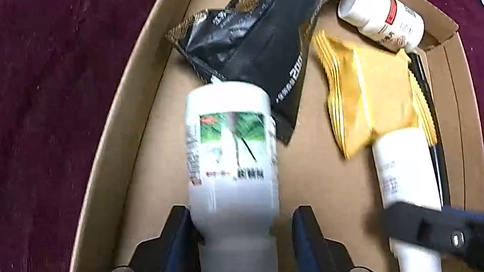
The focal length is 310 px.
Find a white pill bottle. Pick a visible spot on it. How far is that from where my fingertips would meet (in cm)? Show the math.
Where the fingertips would meet: pixel (237, 216), depth ~ 13.1 cm
White pill bottle: pixel (230, 124), depth ~ 10.8 cm
Forward = object depth - fingertip depth = 10.8 - 13.1 = -2.3 cm
Right of the fingertips ~ -0.3 cm
Down from the fingertips ~ -3.8 cm
Straight-line distance = sqrt(forward**2 + right**2 + down**2) = sqrt((-2.3)**2 + (-0.3)**2 + (-3.8)**2) = 4.5 cm
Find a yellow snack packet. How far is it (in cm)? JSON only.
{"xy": [372, 99], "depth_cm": 14.8}
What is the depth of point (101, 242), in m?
0.10
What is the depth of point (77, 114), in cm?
12.5
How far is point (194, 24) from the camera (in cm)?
13.3
